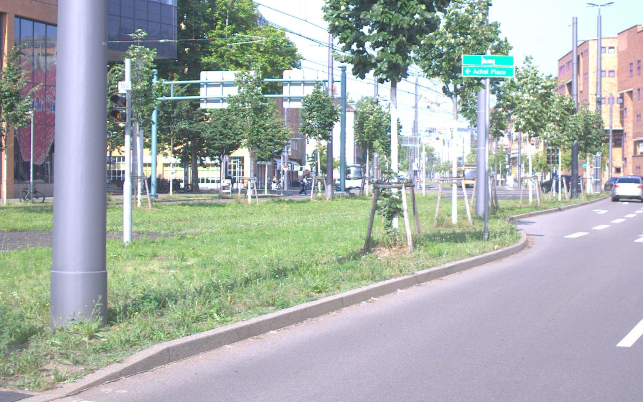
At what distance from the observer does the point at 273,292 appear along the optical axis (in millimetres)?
13273

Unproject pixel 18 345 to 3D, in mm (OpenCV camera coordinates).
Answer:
(-2385, 1128, 10245)

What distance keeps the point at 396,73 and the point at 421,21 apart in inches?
37.9

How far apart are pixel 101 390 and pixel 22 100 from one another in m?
52.9

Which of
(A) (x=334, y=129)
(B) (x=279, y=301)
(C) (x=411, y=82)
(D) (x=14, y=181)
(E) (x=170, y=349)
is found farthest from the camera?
(D) (x=14, y=181)

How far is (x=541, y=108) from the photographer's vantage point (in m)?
52.8

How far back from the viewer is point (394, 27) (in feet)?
64.4

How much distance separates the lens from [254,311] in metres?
12.2

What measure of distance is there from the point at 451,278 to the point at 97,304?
7.25 meters

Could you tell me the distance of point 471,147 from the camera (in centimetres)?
3153

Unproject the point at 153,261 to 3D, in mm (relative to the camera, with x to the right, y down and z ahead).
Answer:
(-2462, 880, 19034)

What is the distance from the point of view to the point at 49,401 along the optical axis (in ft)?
26.7

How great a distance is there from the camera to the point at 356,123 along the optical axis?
7444 centimetres

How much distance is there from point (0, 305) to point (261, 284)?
3264mm

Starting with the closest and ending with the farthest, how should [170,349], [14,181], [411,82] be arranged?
[170,349]
[411,82]
[14,181]

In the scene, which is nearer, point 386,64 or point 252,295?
point 252,295

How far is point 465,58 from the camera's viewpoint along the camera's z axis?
3071 centimetres

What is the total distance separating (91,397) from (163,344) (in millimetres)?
1677

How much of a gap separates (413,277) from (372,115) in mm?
63010

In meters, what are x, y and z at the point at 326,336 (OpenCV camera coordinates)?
(0.05, 1.19, 11.50)

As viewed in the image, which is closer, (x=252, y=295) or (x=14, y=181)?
(x=252, y=295)

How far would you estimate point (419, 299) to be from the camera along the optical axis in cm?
1459

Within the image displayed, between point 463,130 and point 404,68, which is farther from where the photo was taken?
point 463,130
